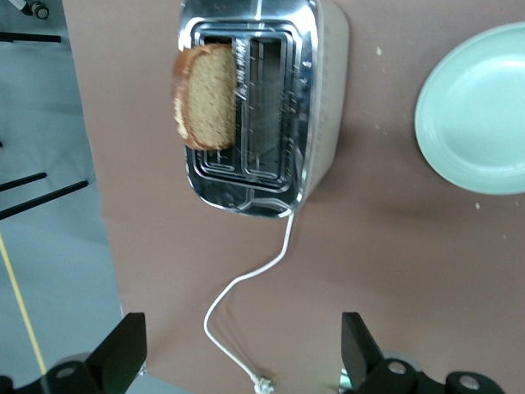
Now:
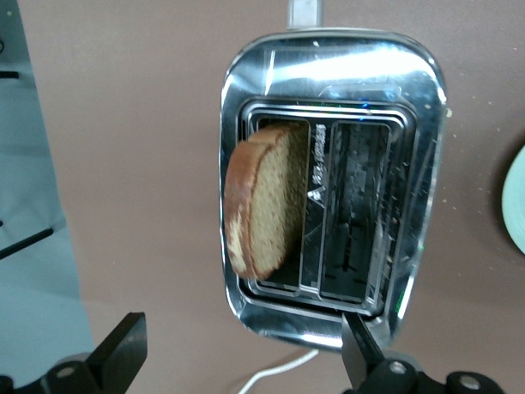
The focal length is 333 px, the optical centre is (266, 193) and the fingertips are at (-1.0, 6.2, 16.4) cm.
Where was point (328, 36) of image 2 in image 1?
out of view
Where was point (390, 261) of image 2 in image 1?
[290, 141]
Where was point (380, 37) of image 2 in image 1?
out of view
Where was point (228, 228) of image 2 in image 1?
[173, 103]
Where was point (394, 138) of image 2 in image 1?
[286, 47]
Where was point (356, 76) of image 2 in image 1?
[258, 1]
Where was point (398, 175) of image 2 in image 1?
[292, 75]
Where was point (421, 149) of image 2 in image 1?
[304, 54]
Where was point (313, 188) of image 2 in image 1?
[238, 85]
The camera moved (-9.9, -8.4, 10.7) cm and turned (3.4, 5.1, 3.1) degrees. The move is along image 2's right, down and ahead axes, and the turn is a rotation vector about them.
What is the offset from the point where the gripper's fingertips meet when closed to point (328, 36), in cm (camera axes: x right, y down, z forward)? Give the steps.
Match in image 1: out of view, so can't triangulate
Depth by eye ≈ 20.5 cm
Right of the camera = (x - centre x) × depth / focal length = (328 - 266) × 20.5 / 333 = 3.8 cm
Down from the camera = (y - centre y) × depth / focal length = (36 - 193) × 20.5 / 333 = -9.7 cm
From the fingertips = (right, down, depth) - fingertips = (3.8, -9.7, 20.5) - (-1.0, 6.2, 16.4) = (4.8, -15.9, 4.1) cm
Between the fingers? no
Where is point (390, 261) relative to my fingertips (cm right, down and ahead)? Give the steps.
Match in image 1: (290, 141)
Lens distortion: small
With the camera's turn undone = (290, 141) rotated by (-3.4, -5.1, -3.1) degrees = (258, 161)
Disparity in x = 258 - 390 = -132 px
Pixels from centre = 258 - 266 = -8 px
Depth = (focal length × move right - pixels from centre × move ahead) / disparity = (333 × (-9.9) - (-8) × 10.7) / (-132) = (-3296.7 - (-85.6)) / (-132) = -3211.1 / (-132) = 24.3 cm
Right of the camera = (x - centre x) × depth / focal length = (390 - 266) × 24.3 / 333 = 9.0 cm
Down from the camera = (y - centre y) × depth / focal length = (261 - 193) × 24.3 / 333 = 5.0 cm
From the fingertips = (right, down, depth) - fingertips = (9.0, 5.0, 24.3) - (-1.0, 6.2, 16.4) = (10.0, -1.2, 7.9) cm
Between the fingers? no
